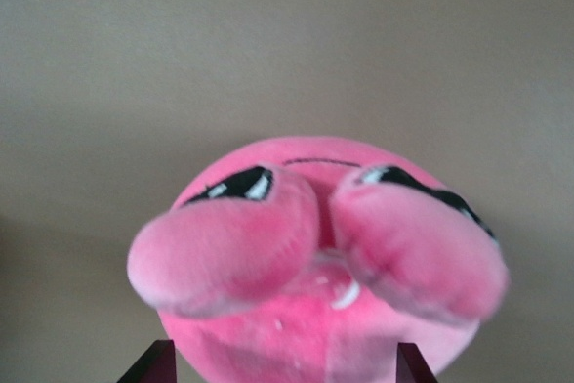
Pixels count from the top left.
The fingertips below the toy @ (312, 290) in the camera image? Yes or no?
Yes
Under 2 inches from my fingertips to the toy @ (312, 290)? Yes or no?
Yes
